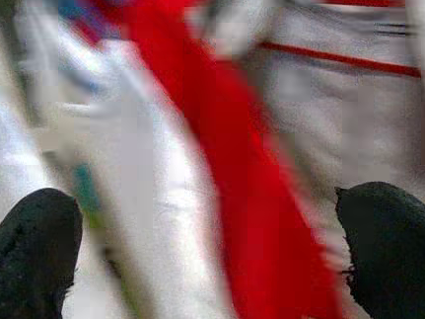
Operator: By what amount is point x=264, y=8 deeper than point x=142, y=74? Roughly is fine.
Robot: 4 inches
Operator: Is the separation between point x=353, y=271 and the camera under 7.3 inches? (Y/N)
Robot: Y
Operator: Can you tell how far point x=202, y=252 is from the camera? Roughly is fine.
Robot: 12 inches
Operator: Range to point x=239, y=310? Roughly is fine.
Robot: 13 inches
Operator: I'm wondering how far point x=142, y=74 is from point x=62, y=283. Roughly is fine.
Robot: 9 inches
Operator: what is distance of point x=62, y=283 to the camera
Roughly is fine.
Robot: 3 inches
Operator: Any idea how far point x=9, y=253 is from point x=202, y=252? Roughly is fine.
Robot: 10 inches
